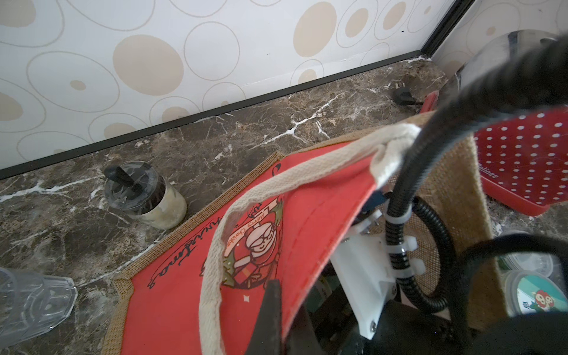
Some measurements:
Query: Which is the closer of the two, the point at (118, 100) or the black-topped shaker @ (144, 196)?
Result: The black-topped shaker @ (144, 196)
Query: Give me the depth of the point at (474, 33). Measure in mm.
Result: 536 mm
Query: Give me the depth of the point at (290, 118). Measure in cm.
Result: 45.2 cm
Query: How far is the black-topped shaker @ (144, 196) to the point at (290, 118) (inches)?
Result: 12.5 in
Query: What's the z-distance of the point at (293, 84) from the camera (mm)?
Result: 519 mm
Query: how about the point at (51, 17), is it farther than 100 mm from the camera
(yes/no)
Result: Yes
